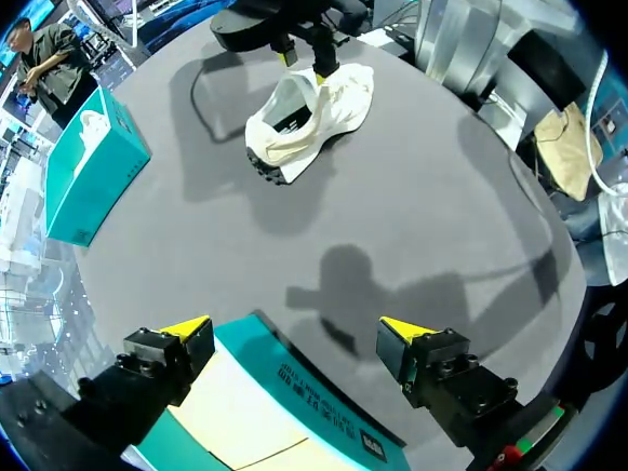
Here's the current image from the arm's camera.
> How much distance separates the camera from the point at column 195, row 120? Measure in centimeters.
40.9 centimeters
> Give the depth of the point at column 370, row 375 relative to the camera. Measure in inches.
11.4 inches
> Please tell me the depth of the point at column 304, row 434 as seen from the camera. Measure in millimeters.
263 millimeters
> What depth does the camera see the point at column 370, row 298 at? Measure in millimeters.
315 millimeters
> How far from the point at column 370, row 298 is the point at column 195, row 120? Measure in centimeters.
49.5 centimeters
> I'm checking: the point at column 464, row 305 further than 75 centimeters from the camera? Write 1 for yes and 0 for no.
0
